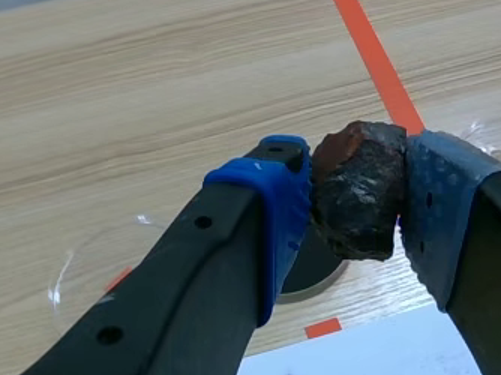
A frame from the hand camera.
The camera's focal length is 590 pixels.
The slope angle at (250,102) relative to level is 0 degrees.
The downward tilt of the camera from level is 53 degrees.
